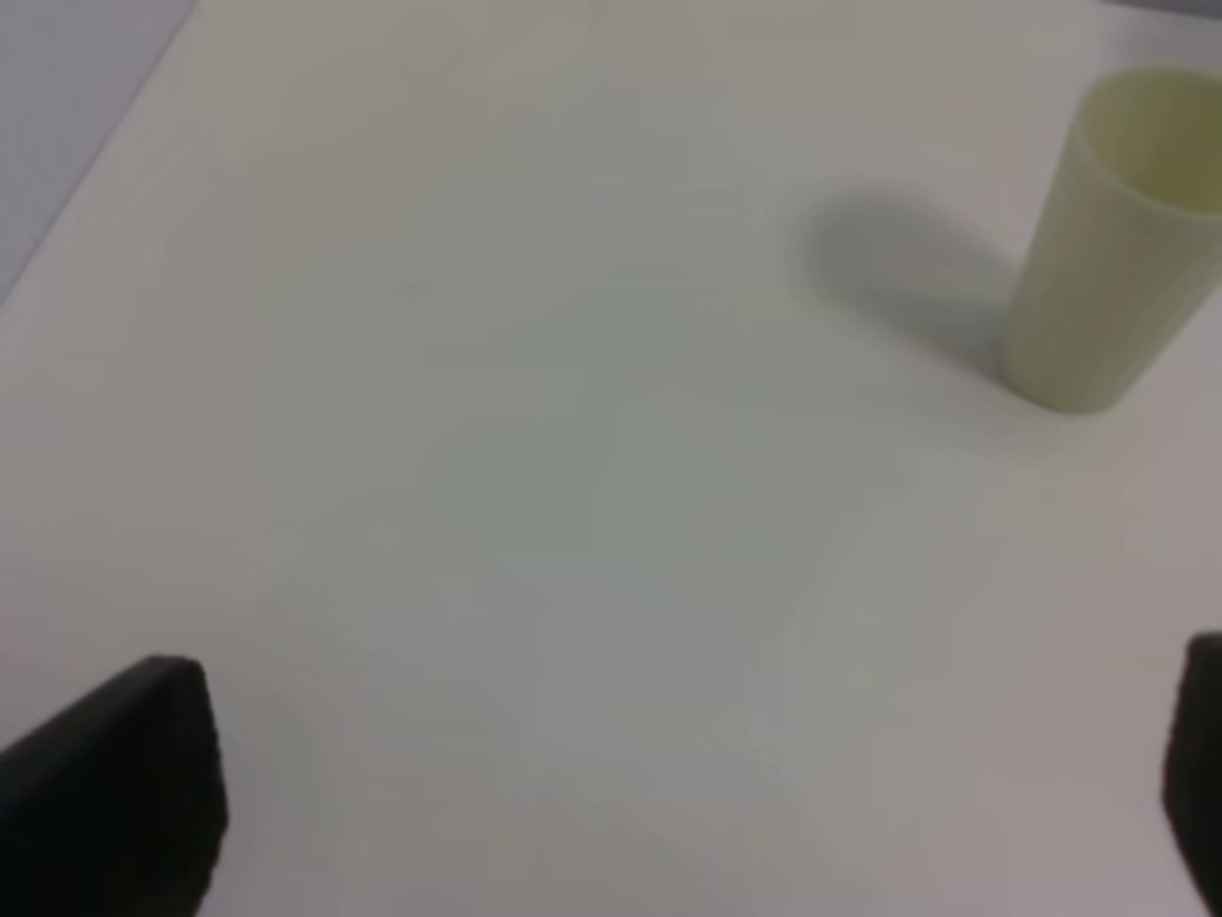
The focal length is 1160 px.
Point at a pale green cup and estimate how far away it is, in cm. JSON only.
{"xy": [1127, 249], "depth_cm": 37.6}
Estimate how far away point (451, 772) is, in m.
0.352
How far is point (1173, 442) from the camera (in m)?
0.451
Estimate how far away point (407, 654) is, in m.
0.378
